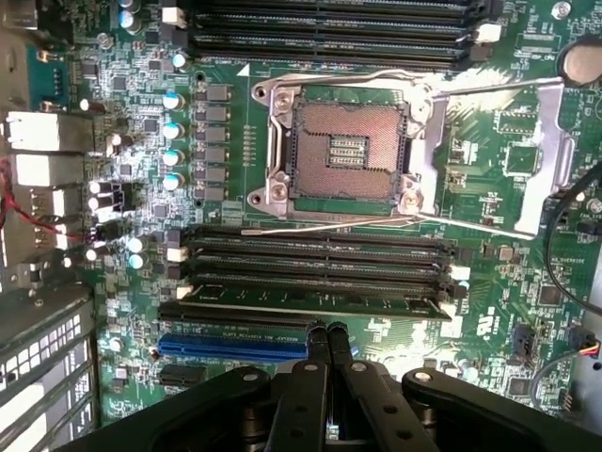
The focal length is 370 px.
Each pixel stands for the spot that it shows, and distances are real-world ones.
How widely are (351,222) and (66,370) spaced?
17.4cm

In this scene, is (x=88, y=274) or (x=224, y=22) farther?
(x=88, y=274)

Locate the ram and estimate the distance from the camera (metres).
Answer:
(310, 301), 0.193 metres

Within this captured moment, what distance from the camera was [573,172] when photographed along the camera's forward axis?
19.2 centimetres

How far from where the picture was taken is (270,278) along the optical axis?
0.208 meters

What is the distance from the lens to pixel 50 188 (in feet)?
0.628

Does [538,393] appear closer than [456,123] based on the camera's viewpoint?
No

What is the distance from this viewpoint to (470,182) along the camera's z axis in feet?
0.642

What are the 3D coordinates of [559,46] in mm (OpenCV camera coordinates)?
(128, -91, 181)

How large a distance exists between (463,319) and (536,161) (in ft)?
0.309

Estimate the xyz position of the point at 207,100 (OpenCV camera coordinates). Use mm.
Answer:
(-48, -68, 192)

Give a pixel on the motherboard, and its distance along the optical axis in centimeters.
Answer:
[499, 311], 20.9 centimeters

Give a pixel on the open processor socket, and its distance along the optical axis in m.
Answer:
[346, 150], 0.194 m

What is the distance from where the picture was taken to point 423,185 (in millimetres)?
188

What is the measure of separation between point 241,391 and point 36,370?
0.140 m

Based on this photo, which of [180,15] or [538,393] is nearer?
[180,15]

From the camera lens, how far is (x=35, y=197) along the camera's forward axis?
0.190 m

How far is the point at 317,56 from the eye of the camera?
0.185m

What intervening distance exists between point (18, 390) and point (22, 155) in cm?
10.8

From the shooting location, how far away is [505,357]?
21.4 cm
